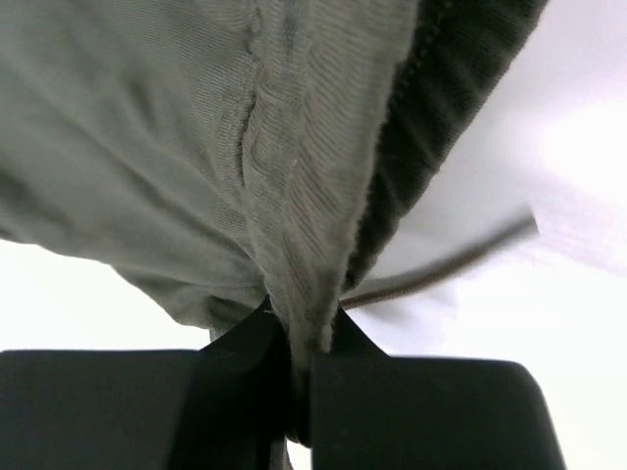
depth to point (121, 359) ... 34 mm
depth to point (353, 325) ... 93 mm
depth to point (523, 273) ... 153 mm
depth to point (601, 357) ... 155 mm
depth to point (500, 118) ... 138 mm
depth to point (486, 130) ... 141 mm
